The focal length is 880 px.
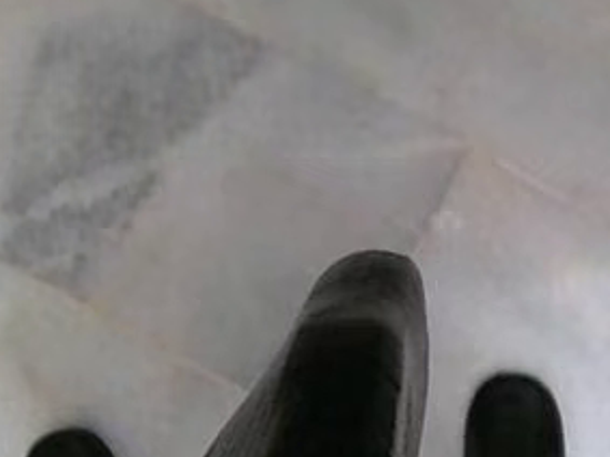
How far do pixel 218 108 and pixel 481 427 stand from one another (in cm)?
32.7

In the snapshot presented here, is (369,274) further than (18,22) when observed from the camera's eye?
No

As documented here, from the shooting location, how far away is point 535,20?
2.230 feet

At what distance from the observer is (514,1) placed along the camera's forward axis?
0.685m

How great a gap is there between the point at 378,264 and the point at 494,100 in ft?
2.010

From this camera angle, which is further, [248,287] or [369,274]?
[248,287]

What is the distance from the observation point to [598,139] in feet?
2.154

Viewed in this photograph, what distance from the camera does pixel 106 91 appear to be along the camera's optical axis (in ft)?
2.381

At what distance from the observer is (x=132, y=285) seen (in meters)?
0.696

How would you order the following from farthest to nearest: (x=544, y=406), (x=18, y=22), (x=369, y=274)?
(x=18, y=22), (x=544, y=406), (x=369, y=274)

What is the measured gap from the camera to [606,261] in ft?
2.099

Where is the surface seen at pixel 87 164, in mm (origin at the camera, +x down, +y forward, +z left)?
(-52, 718, 174)

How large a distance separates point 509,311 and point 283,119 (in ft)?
0.775

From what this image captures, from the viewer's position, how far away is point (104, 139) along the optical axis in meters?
0.719

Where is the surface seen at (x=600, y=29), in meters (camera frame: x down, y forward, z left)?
(-0.161, 0.670, -0.237)

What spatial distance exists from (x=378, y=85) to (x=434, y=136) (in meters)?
0.062

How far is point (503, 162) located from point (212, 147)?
0.765ft

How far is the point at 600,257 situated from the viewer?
0.641 meters

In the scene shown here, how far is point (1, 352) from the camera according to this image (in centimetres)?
70.3

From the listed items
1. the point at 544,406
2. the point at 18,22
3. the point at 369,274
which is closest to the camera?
the point at 369,274

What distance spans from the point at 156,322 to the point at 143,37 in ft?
0.769

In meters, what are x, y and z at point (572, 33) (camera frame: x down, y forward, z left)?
(-0.158, 0.673, -0.214)

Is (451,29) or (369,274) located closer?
(369,274)
